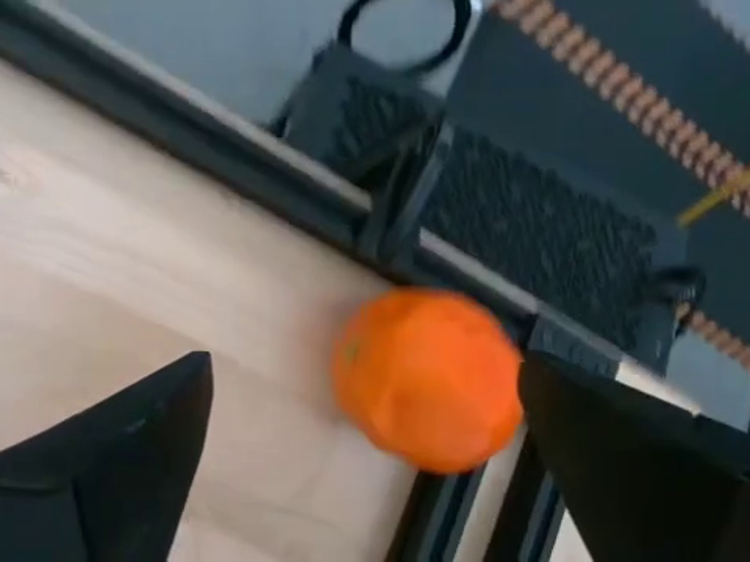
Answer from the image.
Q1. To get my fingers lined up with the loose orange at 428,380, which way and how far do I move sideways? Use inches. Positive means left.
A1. -1.2

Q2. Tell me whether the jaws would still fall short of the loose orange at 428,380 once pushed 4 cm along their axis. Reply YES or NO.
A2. YES

